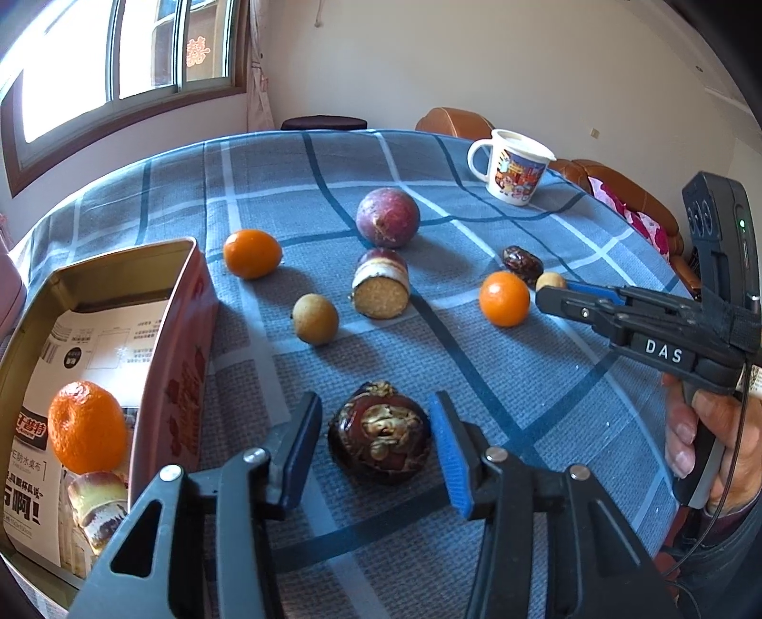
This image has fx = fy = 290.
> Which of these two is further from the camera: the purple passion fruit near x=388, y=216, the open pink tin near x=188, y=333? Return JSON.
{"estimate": "purple passion fruit"}
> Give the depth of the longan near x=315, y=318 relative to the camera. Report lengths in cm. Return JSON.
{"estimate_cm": 15}
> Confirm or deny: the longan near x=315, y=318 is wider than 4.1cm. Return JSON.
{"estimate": false}
